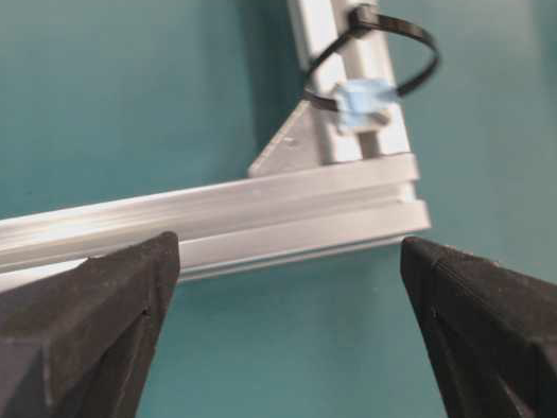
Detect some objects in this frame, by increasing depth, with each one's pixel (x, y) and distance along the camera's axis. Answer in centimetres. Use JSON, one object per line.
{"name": "black zip tie", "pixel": [362, 19], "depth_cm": 17.7}
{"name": "light blue plastic piece", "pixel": [358, 100], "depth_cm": 24.7}

